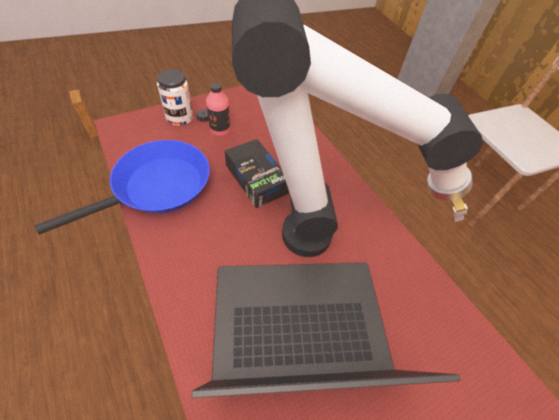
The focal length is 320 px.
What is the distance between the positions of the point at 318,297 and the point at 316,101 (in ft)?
6.769

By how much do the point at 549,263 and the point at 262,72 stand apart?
2.055 metres

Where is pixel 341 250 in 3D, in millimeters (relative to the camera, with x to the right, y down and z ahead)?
(146, 97, 763)

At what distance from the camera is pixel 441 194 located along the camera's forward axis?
2.134 feet

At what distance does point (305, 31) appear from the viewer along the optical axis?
38.7 centimetres

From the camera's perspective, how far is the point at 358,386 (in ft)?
1.318

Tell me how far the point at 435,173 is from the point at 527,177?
79.31 inches

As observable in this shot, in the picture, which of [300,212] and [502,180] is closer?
[300,212]

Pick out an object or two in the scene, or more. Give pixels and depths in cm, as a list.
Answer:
- box [256,172]: 81.5 cm
- bottle [218,110]: 90.3 cm
- pan [148,181]: 84.4 cm
- laptop [301,332]: 63.3 cm

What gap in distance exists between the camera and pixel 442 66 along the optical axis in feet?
7.617

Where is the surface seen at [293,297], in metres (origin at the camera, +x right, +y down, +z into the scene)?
(0.030, 0.183, 0.674)

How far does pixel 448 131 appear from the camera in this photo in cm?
51.4

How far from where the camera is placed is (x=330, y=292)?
686 mm

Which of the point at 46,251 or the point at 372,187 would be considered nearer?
the point at 46,251

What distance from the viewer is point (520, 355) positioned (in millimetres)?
1439

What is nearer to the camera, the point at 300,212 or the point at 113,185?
the point at 300,212

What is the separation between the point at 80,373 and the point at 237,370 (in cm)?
106.1

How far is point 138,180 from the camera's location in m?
0.844
